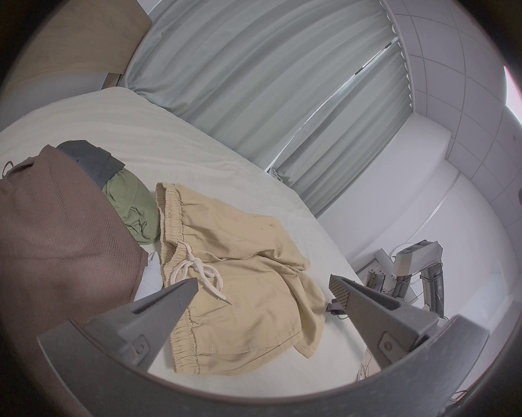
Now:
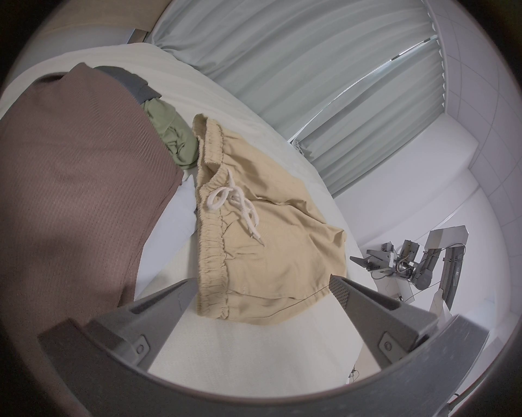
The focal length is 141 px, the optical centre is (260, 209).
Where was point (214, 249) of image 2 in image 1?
[181, 321]
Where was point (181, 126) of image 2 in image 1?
[142, 202]
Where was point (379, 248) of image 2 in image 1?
[371, 258]
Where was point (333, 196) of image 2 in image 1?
[317, 216]
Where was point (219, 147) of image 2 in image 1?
[178, 219]
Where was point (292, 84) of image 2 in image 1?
[262, 116]
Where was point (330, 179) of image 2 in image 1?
[312, 200]
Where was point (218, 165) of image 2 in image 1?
[176, 243]
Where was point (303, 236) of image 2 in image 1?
[277, 280]
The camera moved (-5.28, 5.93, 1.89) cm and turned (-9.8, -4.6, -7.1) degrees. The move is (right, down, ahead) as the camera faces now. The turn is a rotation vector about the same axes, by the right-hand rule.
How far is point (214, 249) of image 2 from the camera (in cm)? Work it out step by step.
Match in image 1: (181, 321)
Lens distortion: too large to triangulate
Estimated depth ≈ 14.0 cm
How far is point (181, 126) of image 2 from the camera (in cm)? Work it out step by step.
Match in image 1: (142, 202)
Lens distortion: too large to triangulate
Estimated depth ≈ 17.6 cm
